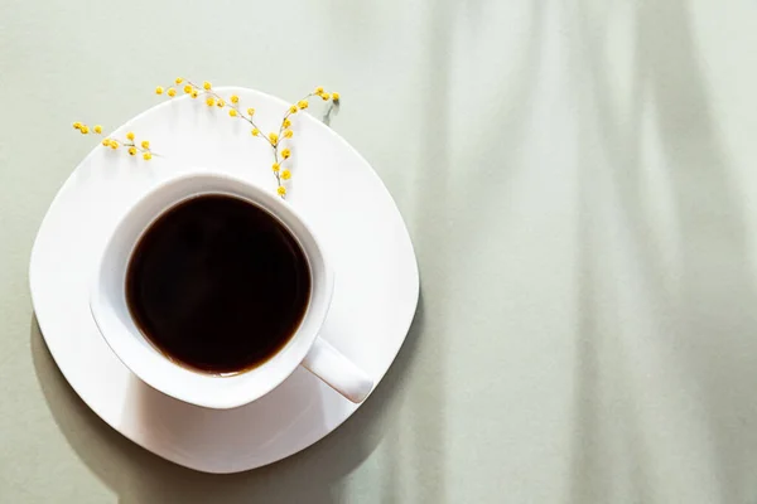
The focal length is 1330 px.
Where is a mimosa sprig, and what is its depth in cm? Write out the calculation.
Position in the image: (250, 119)
Edge pixels: (158, 86), (290, 137)
Apparent span = √((290 − 158)² + (137 − 86)²) = 142 px
Actual span ≈ 5.6 cm
Depth = focal length × actual span / apparent span = 1330 × 5.6 / 142 = 52.5 cm
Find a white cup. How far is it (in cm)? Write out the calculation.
Position in the image: (206, 382)
Edge pixels: (105, 246), (370, 389)
Apparent span = √((370 − 105)² + (389 − 246)²) = 301 px
Actual span ≈ 10.9 cm
Depth = focal length × actual span / apparent span = 1330 × 10.9 / 301 = 48.2 cm
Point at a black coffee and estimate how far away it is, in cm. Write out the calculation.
Position in the image: (217, 285)
Edge pixels: (129, 265), (307, 304)
Apparent span = √((307 − 129)² + (304 − 265)²) = 182 px
Actual span ≈ 6.9 cm
Depth = focal length × actual span / apparent span = 1330 × 6.9 / 182 = 50.4 cm
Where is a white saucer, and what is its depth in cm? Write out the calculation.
Position in the image: (313, 194)
Edge pixels: (44, 330), (404, 228)
Apparent span = √((404 − 44)² + (330 − 228)²) = 374 px
Actual span ≈ 14.6 cm
Depth = focal length × actual span / apparent span = 1330 × 14.6 / 374 = 51.9 cm
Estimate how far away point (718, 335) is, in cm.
56.4
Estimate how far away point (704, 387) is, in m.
0.56
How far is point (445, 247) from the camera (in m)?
0.55
